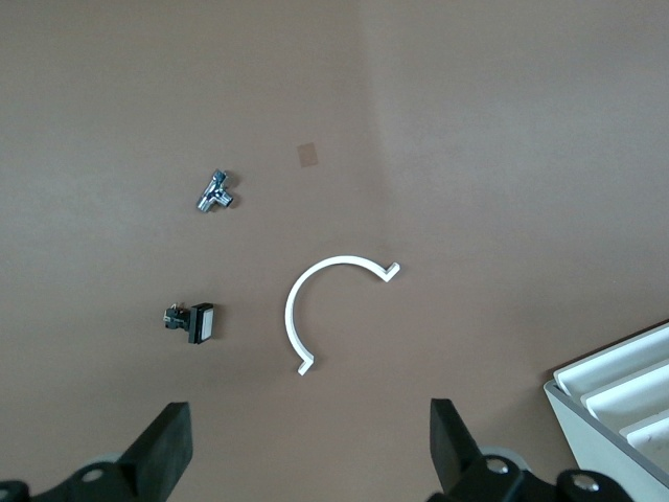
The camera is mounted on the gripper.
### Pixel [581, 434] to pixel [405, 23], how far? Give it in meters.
approx 0.569 m

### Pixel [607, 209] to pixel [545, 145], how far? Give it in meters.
approx 0.123 m

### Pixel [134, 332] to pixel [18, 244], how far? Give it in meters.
approx 0.200 m

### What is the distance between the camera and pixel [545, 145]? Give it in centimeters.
Roughly 54.1 cm from the viewpoint.

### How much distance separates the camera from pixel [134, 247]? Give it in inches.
Close to 21.9 in.

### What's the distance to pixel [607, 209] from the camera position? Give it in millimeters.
Somewhere near 547 mm.

